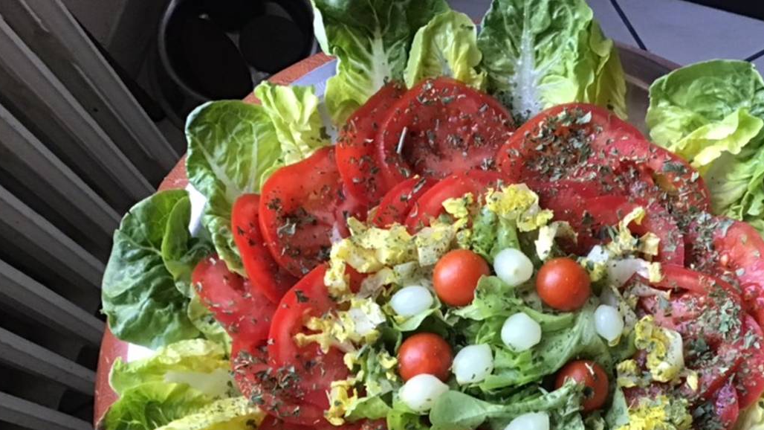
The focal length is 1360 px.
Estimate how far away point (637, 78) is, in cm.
77.0
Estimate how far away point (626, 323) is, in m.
0.721
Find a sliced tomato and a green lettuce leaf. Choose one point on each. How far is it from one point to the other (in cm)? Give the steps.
Sliced tomato: pixel (569, 146), depth ≈ 73.0 cm
Green lettuce leaf: pixel (746, 149), depth ≈ 73.8 cm
Gap across the image ≈ 9.6 cm
Depth gap = 73.8 − 73.0 = 0.8 cm
Total distance = √(gap across the image² + depth gap²) = √(9.6² + 0.8²) = 9.6 cm
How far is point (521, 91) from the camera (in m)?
0.764
